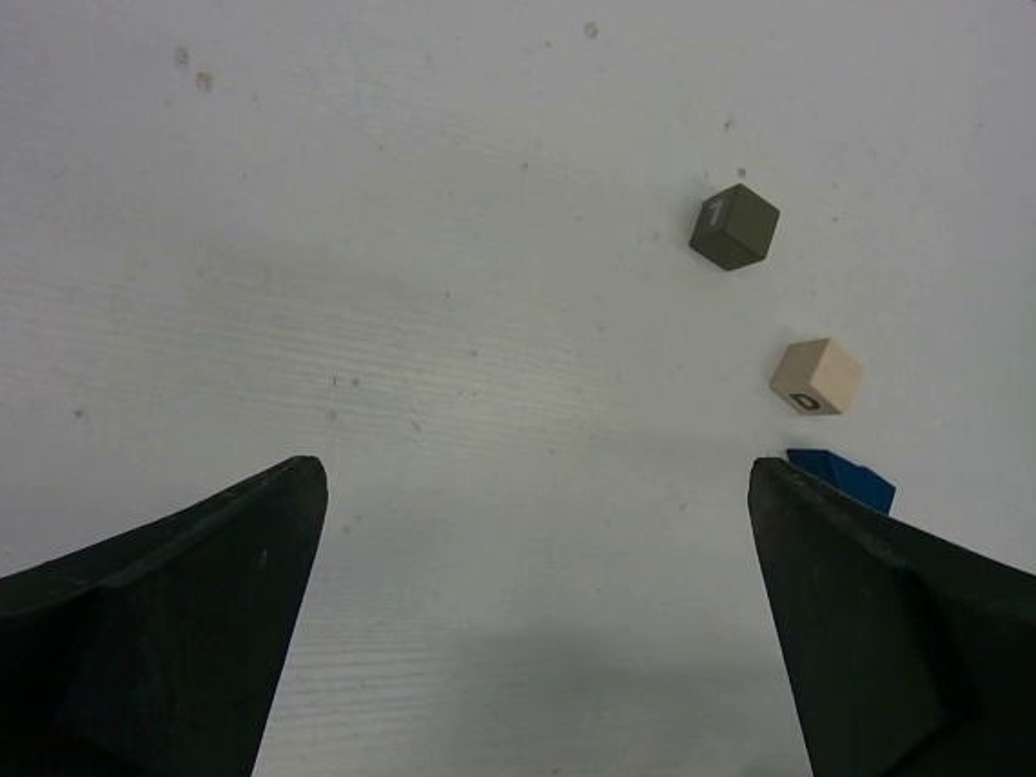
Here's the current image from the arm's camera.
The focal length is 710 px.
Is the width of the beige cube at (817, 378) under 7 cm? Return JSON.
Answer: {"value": true}
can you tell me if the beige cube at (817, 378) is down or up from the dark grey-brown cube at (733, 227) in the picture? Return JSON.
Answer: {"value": "down"}
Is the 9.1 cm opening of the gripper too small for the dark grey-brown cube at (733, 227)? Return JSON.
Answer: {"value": false}
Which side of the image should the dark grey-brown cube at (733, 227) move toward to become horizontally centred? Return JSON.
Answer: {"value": "left"}
